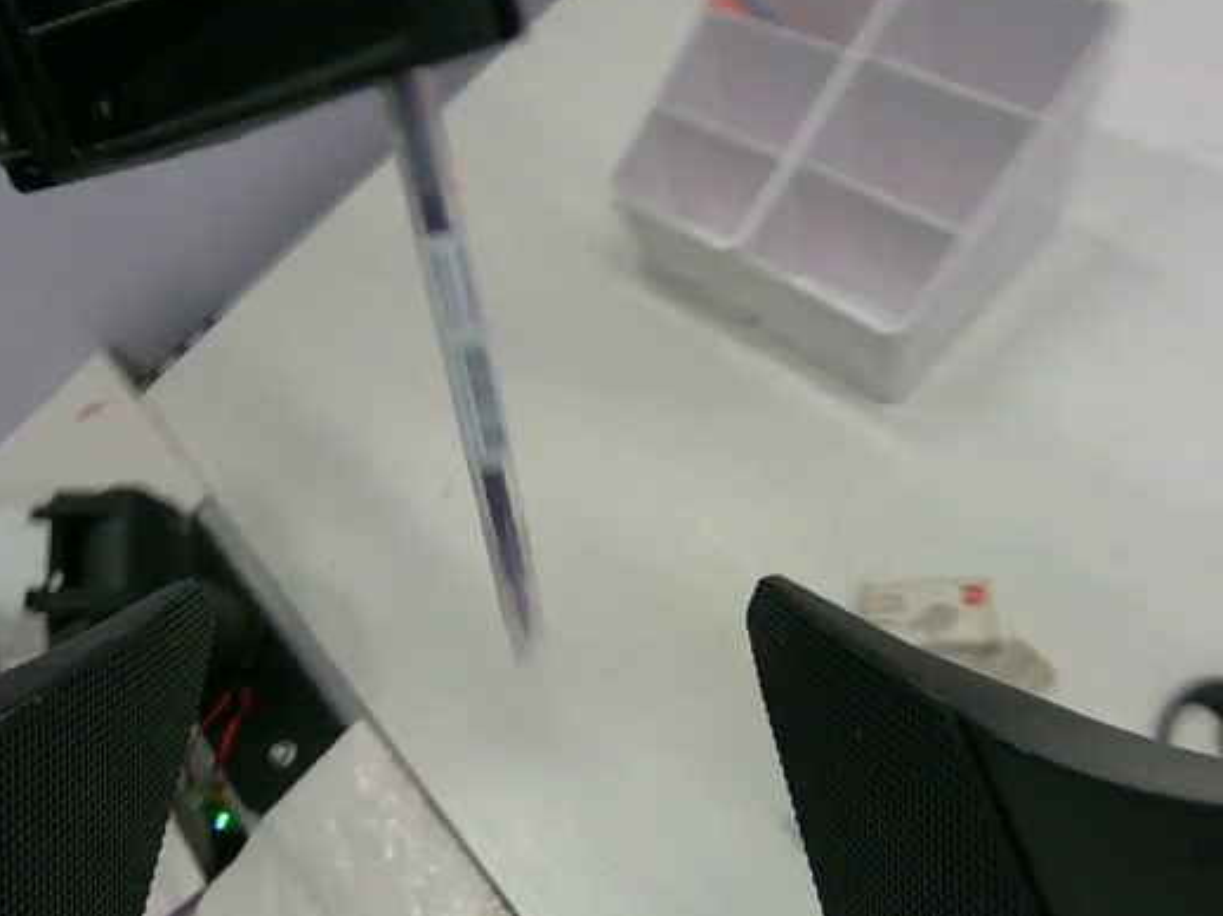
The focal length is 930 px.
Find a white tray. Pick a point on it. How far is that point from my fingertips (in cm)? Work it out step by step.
Where the fingertips would meet: at (477, 586), depth ≈ 14.9 cm
White tray: at (976, 284), depth ≈ 44.4 cm
Forward = object depth - fingertip depth = 44.4 - 14.9 = 29.5 cm
Right of the fingertips ≈ 23.7 cm
Down from the fingertips ≈ -11.0 cm
Straight-line distance = √(forward² + right² + down²) = √(29.5² + 23.7² + (-11.0)²) = 39.4 cm
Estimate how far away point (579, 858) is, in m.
0.435
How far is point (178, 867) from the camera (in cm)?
51.3
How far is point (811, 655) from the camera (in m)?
0.124
